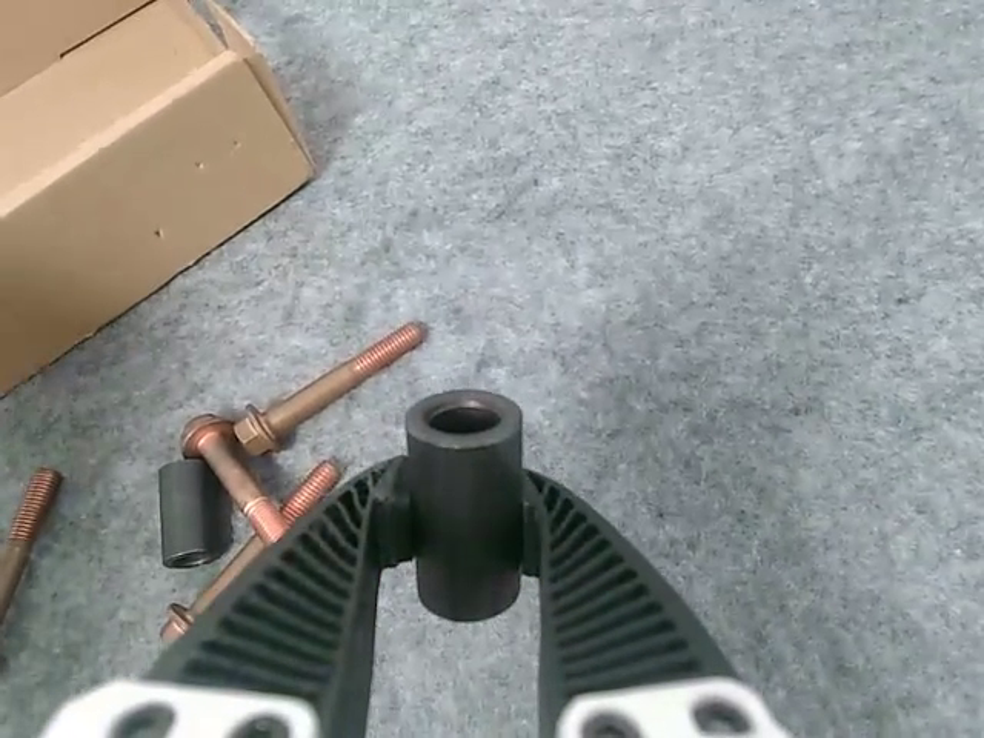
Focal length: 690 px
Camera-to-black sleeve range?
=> Approximately 11.2 cm
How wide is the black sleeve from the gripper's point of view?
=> Approximately 1.9 cm
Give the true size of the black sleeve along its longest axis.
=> Approximately 4.2 cm
